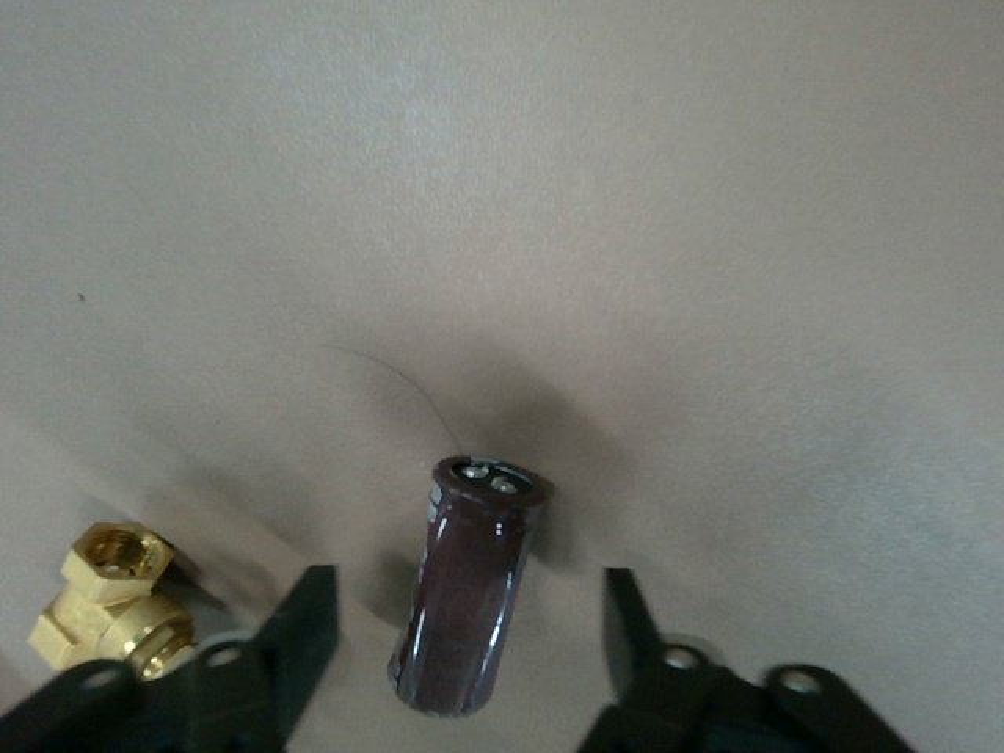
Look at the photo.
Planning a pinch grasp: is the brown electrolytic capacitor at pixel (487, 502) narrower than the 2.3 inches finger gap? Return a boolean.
True

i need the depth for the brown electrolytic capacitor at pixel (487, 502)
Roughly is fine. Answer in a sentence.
The z-distance from the camera to the brown electrolytic capacitor at pixel (487, 502) is 6 inches.

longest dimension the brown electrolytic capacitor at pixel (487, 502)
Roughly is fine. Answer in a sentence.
Judging from the image, the brown electrolytic capacitor at pixel (487, 502) is about 3 inches long.

